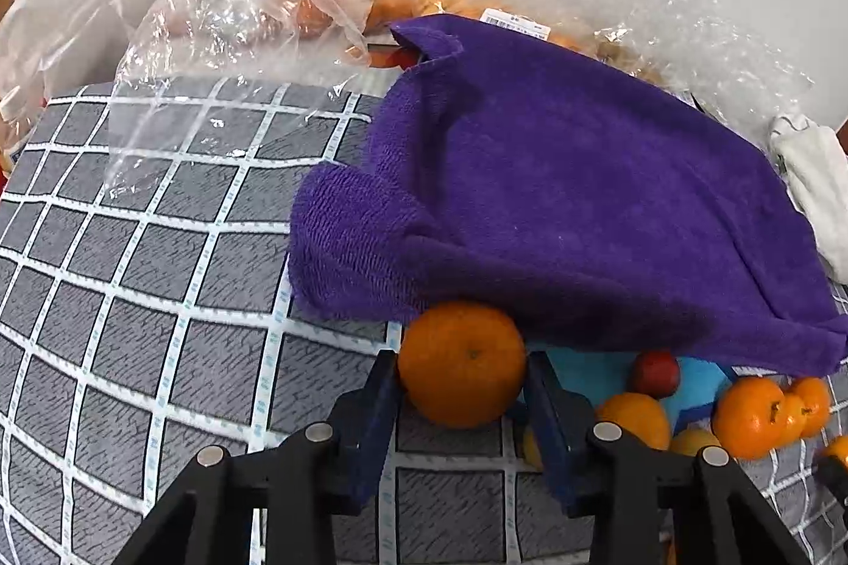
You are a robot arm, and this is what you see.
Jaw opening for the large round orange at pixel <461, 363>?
0.038 meters
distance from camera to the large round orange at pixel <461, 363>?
0.101 meters
